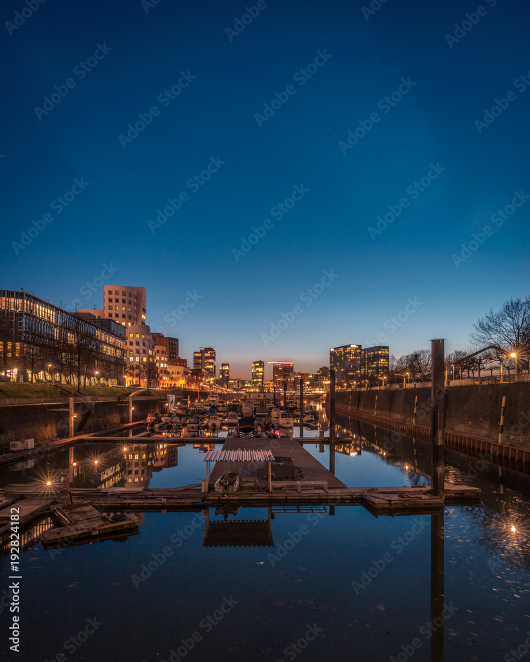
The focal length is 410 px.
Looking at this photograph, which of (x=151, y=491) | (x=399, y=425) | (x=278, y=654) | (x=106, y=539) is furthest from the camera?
(x=399, y=425)

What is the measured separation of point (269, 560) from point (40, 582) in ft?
29.7

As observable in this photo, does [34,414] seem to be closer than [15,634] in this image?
No

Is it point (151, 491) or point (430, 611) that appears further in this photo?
point (151, 491)

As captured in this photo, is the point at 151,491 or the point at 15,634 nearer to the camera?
the point at 15,634

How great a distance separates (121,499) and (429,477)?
2544 centimetres

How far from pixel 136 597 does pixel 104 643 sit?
2.61 metres

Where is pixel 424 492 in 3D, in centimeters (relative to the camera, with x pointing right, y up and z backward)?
(978, -986, -2497)

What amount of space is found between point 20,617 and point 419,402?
2515 inches

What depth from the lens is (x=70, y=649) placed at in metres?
11.7

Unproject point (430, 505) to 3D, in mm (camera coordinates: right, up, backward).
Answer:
(9691, -10194, -23844)

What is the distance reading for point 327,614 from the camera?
13.5 metres

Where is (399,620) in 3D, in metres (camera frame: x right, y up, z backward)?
(4.39, -9.44, -13.30)

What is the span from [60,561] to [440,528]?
727 inches

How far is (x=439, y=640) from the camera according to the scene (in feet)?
40.5

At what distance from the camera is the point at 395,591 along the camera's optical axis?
1529 centimetres

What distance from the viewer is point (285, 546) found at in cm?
1925

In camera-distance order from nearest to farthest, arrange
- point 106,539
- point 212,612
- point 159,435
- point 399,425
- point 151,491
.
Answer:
point 212,612, point 106,539, point 151,491, point 159,435, point 399,425

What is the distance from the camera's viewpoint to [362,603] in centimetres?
1427

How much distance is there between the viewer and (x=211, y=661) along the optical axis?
441 inches

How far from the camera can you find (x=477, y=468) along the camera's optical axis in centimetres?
3712

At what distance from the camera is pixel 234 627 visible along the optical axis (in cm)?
1277

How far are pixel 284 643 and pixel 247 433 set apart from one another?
158 ft
